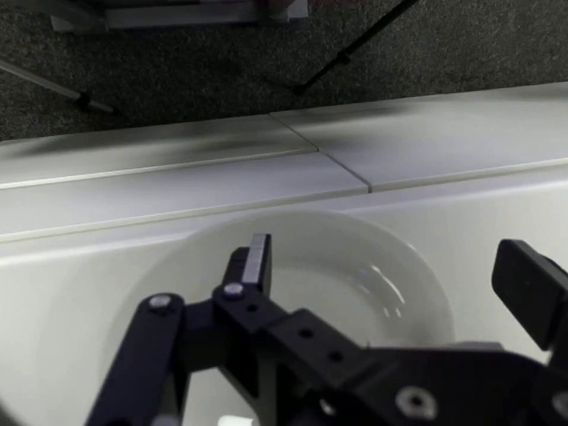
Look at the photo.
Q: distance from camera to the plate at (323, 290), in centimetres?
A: It's roughly 27.5 centimetres from the lens.
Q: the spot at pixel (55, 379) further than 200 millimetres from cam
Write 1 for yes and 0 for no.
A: 1
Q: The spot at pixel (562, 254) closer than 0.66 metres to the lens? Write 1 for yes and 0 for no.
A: 1
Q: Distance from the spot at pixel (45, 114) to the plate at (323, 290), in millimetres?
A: Roughly 1024 millimetres.
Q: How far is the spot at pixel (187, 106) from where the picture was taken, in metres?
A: 1.070 metres.
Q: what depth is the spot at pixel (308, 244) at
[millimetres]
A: Maybe 261 millimetres.
